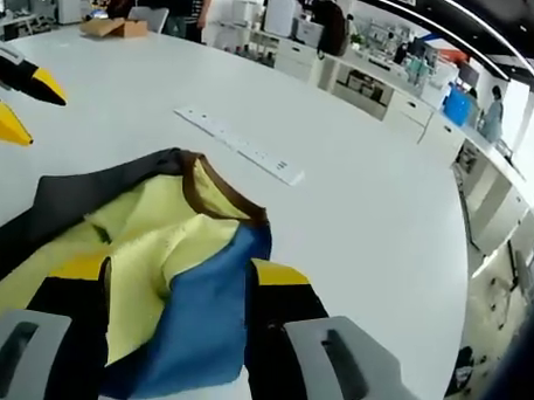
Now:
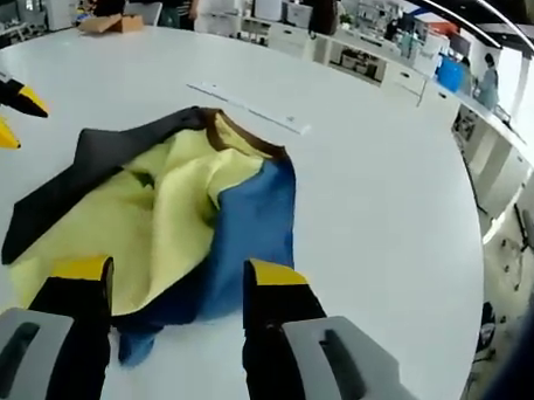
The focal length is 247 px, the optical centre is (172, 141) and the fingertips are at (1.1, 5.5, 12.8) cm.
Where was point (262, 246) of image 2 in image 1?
[213, 331]
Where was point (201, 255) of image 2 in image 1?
[143, 339]
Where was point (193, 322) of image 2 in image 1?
[128, 399]
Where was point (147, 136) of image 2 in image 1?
[116, 181]
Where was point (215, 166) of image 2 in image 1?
[177, 239]
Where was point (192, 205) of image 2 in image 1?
[145, 280]
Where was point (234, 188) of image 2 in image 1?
[192, 270]
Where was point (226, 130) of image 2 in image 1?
[204, 180]
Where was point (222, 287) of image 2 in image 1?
[161, 371]
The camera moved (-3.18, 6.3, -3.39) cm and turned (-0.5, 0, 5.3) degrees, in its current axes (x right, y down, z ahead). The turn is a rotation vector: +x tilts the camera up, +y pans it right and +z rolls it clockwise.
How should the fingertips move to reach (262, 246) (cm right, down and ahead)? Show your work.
In image 1: (213, 331)
Lens distortion: too large to triangulate
Depth by eye ≈ 19.7 cm
Right of the camera ≈ 8.0 cm
Down from the camera ≈ 9.4 cm
From the fingertips = (right, down, depth) - fingertips = (8.0, 9.4, 19.7) - (1.1, 5.5, 12.8) = (6.9, 3.9, 6.9) cm
Between the fingers? no
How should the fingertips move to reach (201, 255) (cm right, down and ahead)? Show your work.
In image 1: (143, 339)
Lens distortion: too large to triangulate
Depth by eye ≈ 18.8 cm
Right of the camera ≈ 2.4 cm
Down from the camera ≈ 9.4 cm
From the fingertips = (right, down, depth) - fingertips = (2.4, 9.4, 18.8) - (1.1, 5.5, 12.8) = (1.3, 3.9, 6.0) cm
Between the fingers? no
